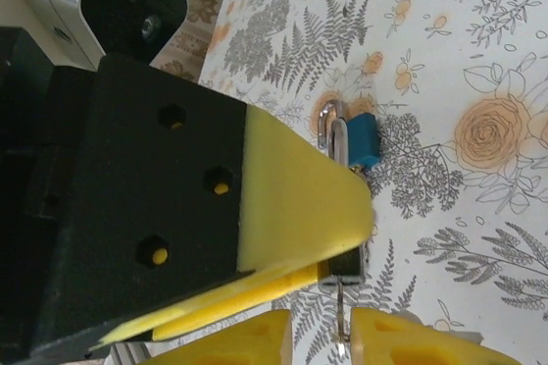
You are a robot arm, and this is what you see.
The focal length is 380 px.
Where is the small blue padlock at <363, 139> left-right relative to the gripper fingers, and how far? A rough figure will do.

31 millimeters to the right

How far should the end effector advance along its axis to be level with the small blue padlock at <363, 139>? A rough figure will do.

173 millimeters

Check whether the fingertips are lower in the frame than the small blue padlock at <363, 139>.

yes

